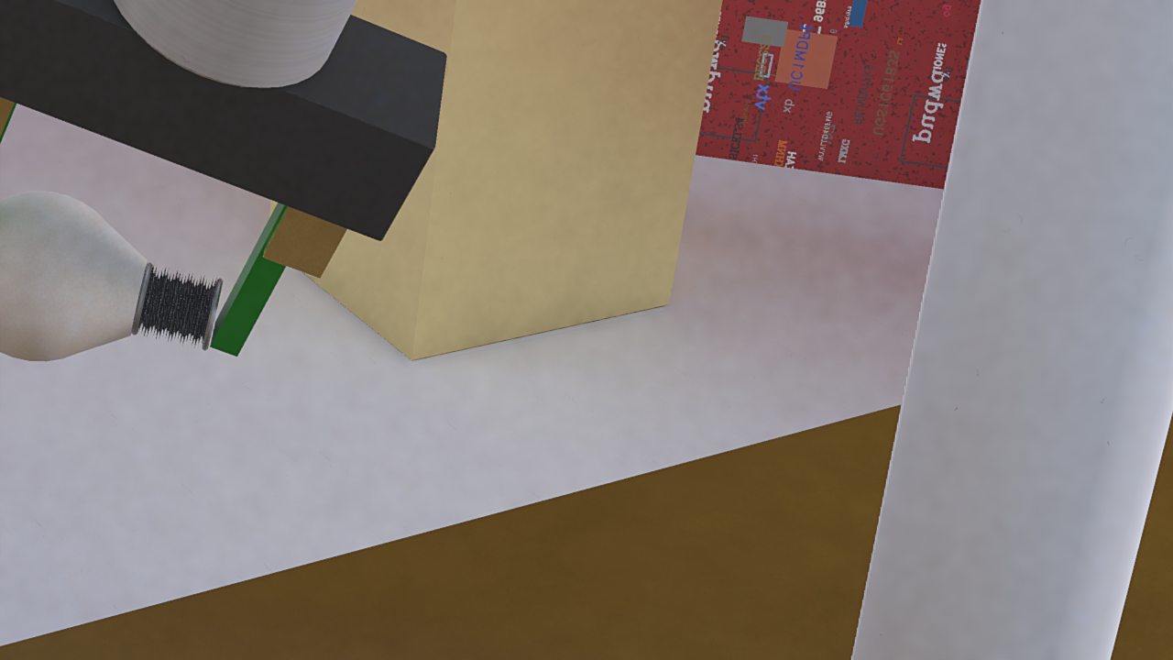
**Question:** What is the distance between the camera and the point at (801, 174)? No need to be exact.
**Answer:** about 3353 millimetres

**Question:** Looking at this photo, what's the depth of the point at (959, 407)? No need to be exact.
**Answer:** about 616 millimetres

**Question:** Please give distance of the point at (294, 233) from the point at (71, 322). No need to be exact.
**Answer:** about 80 millimetres

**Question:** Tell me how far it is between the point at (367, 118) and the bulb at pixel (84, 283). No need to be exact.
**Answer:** about 123 millimetres

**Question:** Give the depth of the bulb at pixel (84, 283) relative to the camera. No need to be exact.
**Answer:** about 795 millimetres

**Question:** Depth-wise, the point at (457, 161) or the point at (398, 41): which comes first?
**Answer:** the point at (398, 41)

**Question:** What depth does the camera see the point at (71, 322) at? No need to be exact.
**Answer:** about 797 millimetres

